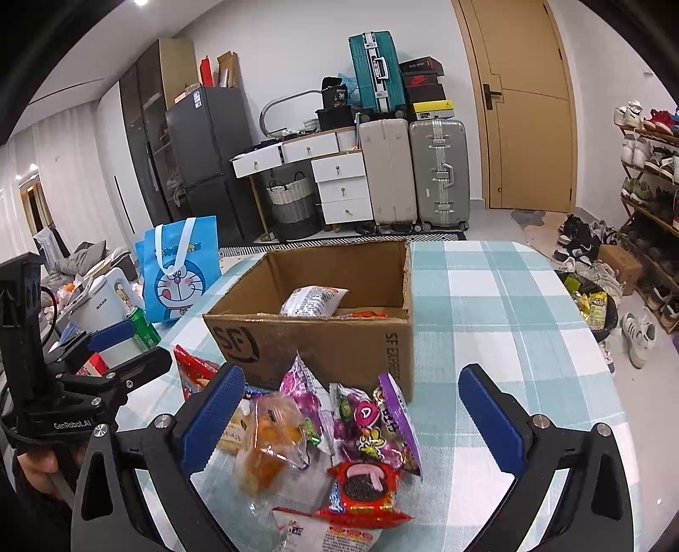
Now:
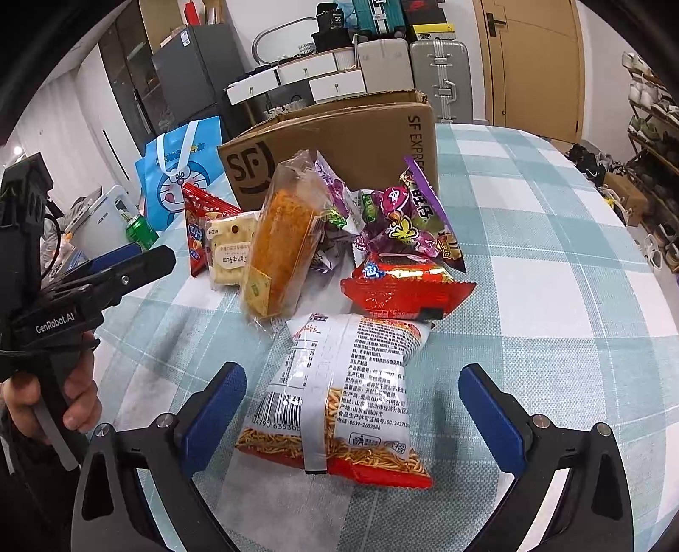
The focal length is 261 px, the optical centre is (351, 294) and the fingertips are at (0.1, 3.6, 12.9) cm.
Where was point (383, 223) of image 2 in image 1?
[356, 428]
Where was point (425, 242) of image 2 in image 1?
[391, 452]
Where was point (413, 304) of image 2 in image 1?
[368, 520]
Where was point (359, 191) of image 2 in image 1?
[337, 386]
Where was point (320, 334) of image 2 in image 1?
[296, 546]
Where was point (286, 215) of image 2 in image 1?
[270, 439]
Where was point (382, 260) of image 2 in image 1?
[347, 487]
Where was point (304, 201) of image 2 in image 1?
[284, 426]
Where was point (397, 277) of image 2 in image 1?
[354, 510]
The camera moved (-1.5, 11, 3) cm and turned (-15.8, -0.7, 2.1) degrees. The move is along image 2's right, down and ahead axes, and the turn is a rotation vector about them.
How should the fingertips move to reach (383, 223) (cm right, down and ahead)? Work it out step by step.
Match in image 1: (356, 428)
Lens distortion: too large to triangulate
Depth ≈ 19.3 cm
Right of the camera ≈ 2.4 cm
Down from the camera ≈ -5.4 cm
Offset = (right, down, depth) - fingertips = (2.4, -5.4, 19.3) - (0.1, 3.6, 12.9) = (2.3, -9.0, 6.4) cm
Would the fingertips close on that exact spot? no
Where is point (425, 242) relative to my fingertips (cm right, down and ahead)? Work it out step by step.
Match in image 1: (391, 452)
Lens distortion: too large to triangulate
Depth ≈ 17.8 cm
Right of the camera ≈ 5.2 cm
Down from the camera ≈ -3.7 cm
Offset = (right, down, depth) - fingertips = (5.2, -3.7, 17.8) - (0.1, 3.6, 12.9) = (5.1, -7.3, 4.9) cm
Would the fingertips close on that exact spot? no
